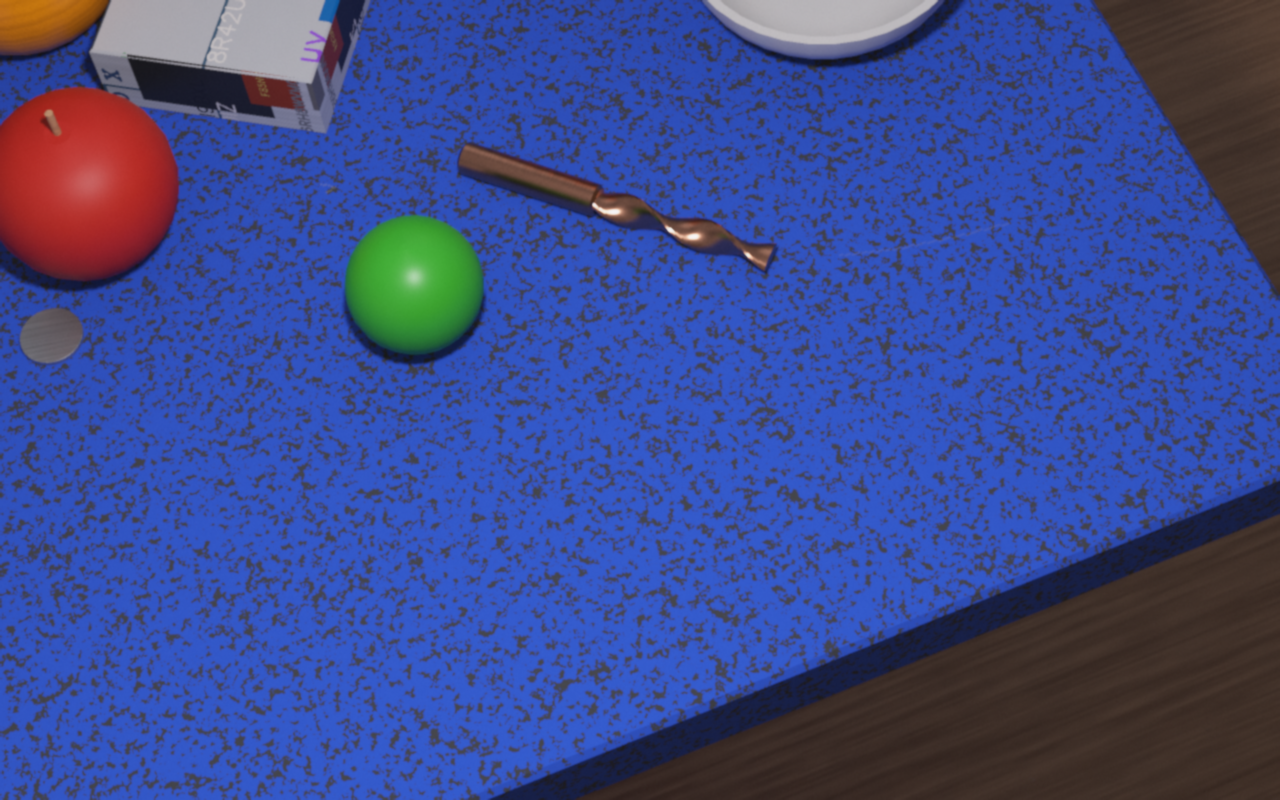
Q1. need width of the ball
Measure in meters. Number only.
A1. 0.042

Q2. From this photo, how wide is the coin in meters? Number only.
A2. 0.020

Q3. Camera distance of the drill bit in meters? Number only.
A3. 0.811

